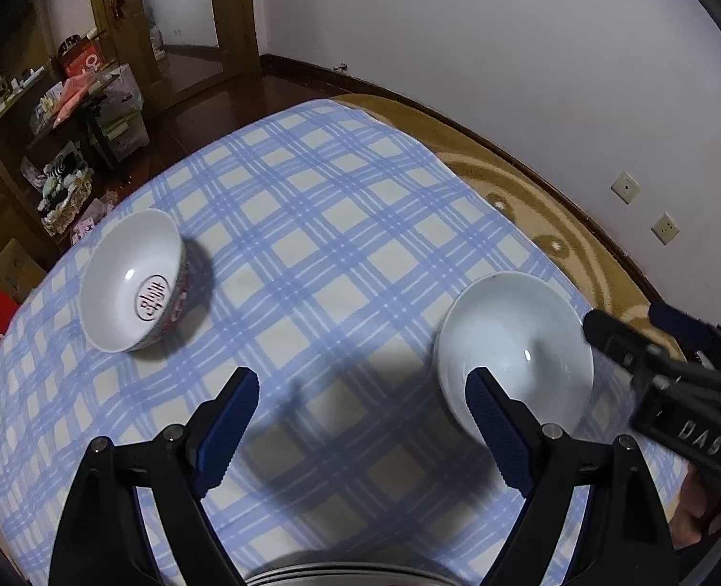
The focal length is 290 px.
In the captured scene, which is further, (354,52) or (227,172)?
(354,52)

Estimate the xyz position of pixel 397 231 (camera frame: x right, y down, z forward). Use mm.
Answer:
(30, -50, 234)

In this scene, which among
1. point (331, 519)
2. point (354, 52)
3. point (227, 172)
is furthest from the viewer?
point (354, 52)

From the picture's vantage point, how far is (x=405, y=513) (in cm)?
13.9

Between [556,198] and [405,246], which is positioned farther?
[556,198]

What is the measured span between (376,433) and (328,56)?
163.5cm

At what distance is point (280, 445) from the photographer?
16.1 centimetres

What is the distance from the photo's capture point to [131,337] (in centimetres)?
18.2

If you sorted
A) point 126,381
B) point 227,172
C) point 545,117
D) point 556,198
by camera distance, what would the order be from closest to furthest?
point 126,381, point 227,172, point 545,117, point 556,198

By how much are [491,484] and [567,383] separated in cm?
8.2

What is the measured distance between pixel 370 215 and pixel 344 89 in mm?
1381

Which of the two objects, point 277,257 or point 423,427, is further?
point 277,257

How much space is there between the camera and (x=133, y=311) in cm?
19.8

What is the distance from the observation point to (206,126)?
1.111 metres

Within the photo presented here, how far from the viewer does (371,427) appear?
171 mm

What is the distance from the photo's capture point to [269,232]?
0.759 ft

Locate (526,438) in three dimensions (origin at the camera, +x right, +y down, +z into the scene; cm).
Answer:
(4.6, 4.1, 6.6)

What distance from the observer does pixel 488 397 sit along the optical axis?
8.9 centimetres

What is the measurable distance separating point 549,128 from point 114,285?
3.654 feet

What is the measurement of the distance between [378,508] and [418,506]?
24 millimetres

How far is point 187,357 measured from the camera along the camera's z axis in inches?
7.38

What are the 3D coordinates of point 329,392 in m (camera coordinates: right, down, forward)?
(-0.020, 0.063, 0.179)

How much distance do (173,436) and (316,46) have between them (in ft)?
5.647
